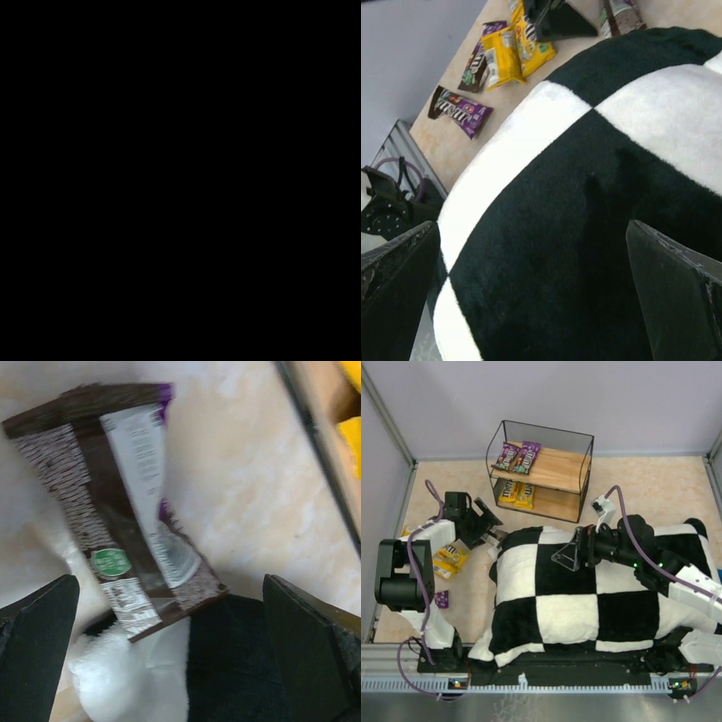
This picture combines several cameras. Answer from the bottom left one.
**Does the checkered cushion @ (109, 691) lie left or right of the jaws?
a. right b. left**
b. left

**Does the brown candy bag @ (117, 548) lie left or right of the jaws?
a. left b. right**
a. left

